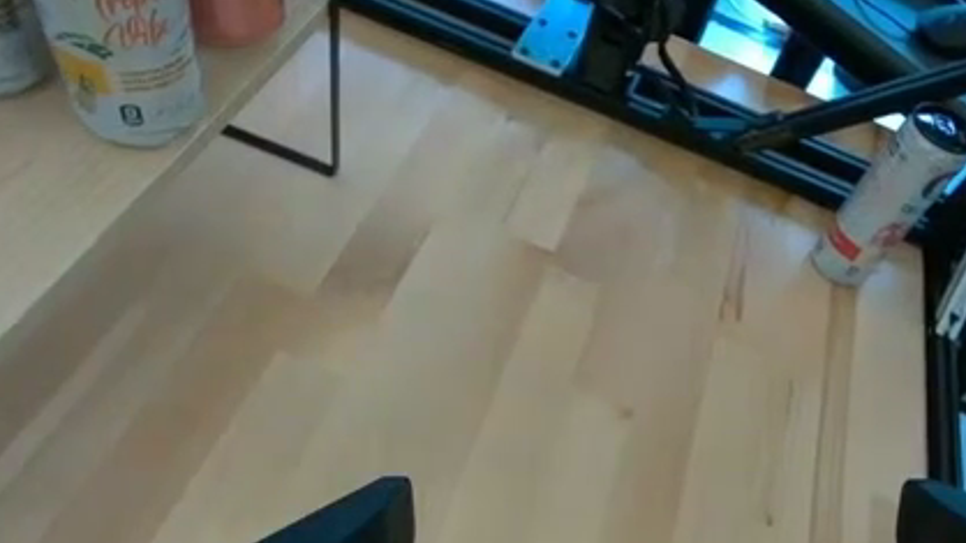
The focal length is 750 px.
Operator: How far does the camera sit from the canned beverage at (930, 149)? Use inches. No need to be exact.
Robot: approx. 21 inches
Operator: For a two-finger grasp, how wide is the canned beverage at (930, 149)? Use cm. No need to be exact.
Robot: approx. 5 centimetres
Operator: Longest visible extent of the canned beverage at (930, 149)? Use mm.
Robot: approx. 162 millimetres
